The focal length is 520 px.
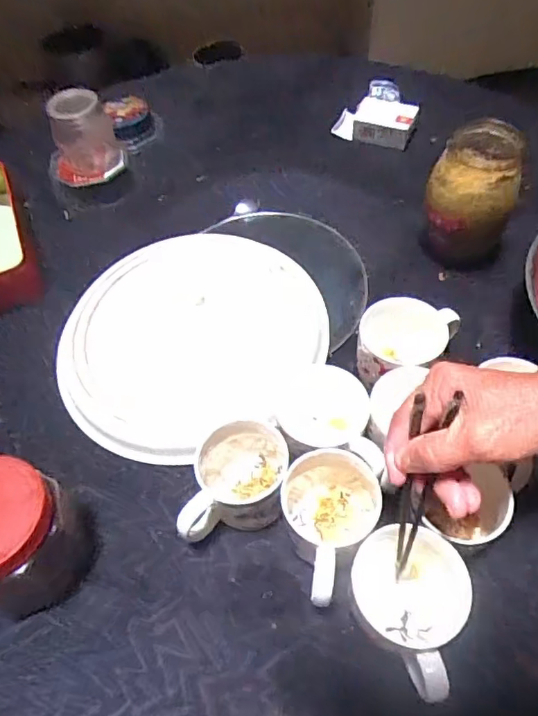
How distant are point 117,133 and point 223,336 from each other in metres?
0.435

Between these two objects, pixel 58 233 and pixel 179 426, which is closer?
pixel 179 426

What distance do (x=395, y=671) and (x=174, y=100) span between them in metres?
0.882

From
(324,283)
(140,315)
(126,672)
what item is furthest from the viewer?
(324,283)

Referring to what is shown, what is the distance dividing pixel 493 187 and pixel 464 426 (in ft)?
1.145

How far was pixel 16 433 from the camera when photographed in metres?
0.559

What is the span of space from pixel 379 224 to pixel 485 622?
0.488 meters

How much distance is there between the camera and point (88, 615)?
45.2 centimetres

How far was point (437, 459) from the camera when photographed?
1.104 ft

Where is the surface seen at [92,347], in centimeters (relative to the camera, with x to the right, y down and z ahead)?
(-20.1, -1.1, 59.4)

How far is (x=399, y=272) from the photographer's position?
665 millimetres

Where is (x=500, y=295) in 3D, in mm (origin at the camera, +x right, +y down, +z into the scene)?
(280, -76, 632)

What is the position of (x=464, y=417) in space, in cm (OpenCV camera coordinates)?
(12.5, 3.8, 33.4)

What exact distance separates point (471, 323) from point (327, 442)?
9.39 inches

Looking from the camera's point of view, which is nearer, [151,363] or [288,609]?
[288,609]

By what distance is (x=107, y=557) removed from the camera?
48.2 cm

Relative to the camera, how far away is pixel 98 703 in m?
0.415

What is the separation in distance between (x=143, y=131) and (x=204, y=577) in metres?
0.684

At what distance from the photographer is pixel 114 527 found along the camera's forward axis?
1.638 feet

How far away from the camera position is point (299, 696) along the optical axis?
41.3cm

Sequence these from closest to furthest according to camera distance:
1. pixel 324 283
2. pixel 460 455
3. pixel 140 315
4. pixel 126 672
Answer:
1. pixel 460 455
2. pixel 126 672
3. pixel 140 315
4. pixel 324 283

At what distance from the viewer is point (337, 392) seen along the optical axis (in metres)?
0.556

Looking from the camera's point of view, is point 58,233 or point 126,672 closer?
point 126,672
